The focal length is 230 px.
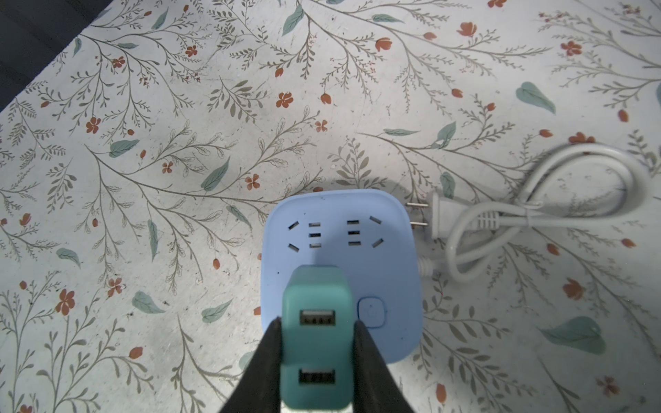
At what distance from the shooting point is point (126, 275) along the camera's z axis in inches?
7.69

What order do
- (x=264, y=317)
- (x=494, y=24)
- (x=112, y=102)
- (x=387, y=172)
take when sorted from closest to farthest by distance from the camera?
(x=264, y=317), (x=387, y=172), (x=494, y=24), (x=112, y=102)

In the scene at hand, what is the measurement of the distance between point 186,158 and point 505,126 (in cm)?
27.3

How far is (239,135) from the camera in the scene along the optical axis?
8.48 inches

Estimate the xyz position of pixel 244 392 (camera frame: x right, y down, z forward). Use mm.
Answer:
(-19, 47, 60)

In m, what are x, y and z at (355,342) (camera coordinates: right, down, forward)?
(0.013, 0.048, 0.083)

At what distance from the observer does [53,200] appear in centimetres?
22.7

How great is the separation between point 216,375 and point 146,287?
8.8 cm

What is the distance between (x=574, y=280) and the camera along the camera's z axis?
15.0cm

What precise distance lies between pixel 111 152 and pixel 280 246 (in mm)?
212

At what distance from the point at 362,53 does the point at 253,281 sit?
0.699 ft

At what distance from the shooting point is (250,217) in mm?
193

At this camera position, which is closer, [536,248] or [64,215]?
[536,248]

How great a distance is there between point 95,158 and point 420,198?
30.9 cm

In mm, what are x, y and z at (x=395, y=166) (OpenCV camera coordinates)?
(62, -26, 186)

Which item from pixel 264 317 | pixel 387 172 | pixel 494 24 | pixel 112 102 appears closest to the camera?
pixel 264 317

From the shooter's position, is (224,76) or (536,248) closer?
(536,248)

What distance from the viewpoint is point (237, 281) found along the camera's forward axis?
181 mm

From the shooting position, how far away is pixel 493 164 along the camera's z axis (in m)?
0.176

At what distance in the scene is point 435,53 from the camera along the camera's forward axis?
0.208 m

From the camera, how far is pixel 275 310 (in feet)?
0.468

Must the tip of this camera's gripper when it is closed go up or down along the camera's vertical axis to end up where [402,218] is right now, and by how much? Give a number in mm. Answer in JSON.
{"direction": "up", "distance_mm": 40}

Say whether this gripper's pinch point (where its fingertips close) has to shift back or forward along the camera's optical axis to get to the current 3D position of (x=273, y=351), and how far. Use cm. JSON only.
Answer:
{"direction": "back", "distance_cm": 1.9}

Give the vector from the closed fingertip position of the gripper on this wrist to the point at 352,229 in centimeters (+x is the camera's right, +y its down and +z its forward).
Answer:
(2.3, -3.3, 5.5)

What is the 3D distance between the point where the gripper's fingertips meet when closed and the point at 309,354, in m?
0.013

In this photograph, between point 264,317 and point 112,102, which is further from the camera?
point 112,102

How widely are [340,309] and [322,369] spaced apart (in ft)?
0.066
